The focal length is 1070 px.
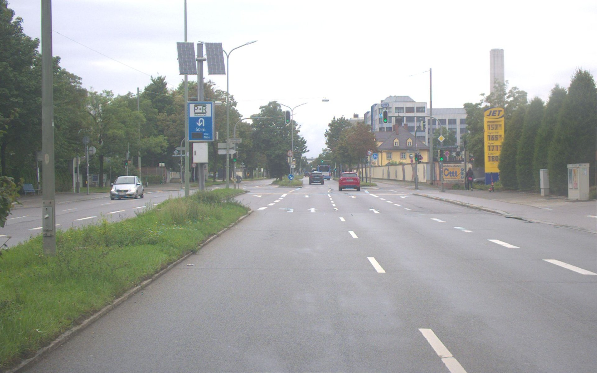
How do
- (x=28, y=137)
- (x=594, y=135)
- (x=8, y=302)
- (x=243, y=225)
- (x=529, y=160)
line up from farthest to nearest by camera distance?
1. (x=28, y=137)
2. (x=529, y=160)
3. (x=594, y=135)
4. (x=243, y=225)
5. (x=8, y=302)

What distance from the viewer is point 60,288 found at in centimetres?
1145

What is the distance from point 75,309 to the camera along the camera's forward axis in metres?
10.1

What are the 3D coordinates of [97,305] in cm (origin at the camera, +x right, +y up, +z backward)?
(-200, -123, -1072)

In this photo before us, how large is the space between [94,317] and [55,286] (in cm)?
126

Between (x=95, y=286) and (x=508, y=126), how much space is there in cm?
6783

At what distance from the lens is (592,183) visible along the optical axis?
47015 mm

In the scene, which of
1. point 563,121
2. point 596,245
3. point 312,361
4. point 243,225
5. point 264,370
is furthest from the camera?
point 563,121

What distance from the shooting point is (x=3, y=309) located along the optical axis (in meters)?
8.53

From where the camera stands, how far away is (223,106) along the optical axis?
130ft

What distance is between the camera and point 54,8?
14808 millimetres

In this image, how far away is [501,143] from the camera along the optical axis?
77153 mm

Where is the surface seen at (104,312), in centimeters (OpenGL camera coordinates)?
(-194, -131, -1075)

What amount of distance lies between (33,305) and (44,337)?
139cm

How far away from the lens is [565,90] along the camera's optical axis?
58.4 meters

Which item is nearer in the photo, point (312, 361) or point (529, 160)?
point (312, 361)

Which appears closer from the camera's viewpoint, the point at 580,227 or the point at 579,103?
the point at 580,227

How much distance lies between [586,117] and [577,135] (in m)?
0.97

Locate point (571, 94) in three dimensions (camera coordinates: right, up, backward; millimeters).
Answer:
(15016, 4810, -58196)

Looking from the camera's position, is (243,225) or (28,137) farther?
(28,137)

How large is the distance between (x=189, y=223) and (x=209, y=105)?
53.4ft

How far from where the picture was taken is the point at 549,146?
58.2m

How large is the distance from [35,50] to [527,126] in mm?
31517
